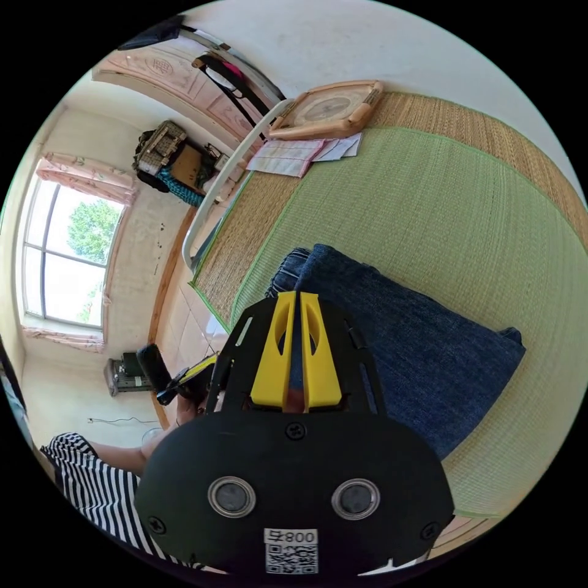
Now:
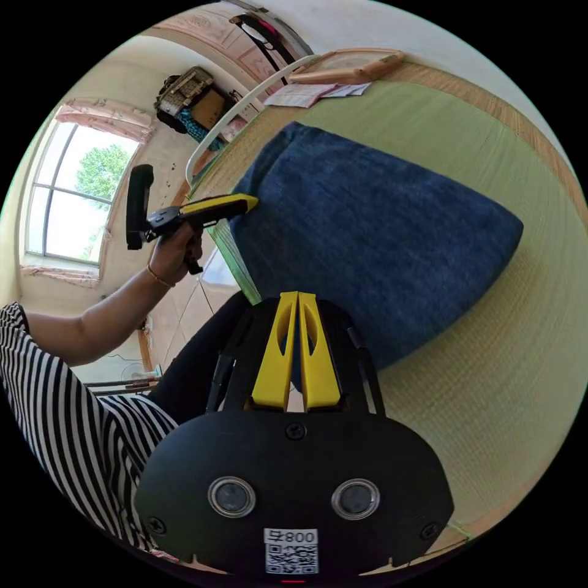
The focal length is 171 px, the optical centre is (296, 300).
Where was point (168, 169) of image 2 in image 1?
[158, 230]
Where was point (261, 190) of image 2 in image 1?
hidden
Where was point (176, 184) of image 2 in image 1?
[167, 245]
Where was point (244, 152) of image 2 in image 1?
[245, 235]
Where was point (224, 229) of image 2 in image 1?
hidden
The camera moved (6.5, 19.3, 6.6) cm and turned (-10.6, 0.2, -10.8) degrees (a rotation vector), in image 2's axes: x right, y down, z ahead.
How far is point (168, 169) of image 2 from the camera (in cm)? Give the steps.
Match in image 1: (158, 230)
Lens distortion: too large to triangulate
Depth ≈ 214.9 cm
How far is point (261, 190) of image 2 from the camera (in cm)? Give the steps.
Match in image 1: hidden, so can't triangulate
Depth ≈ 32.5 cm
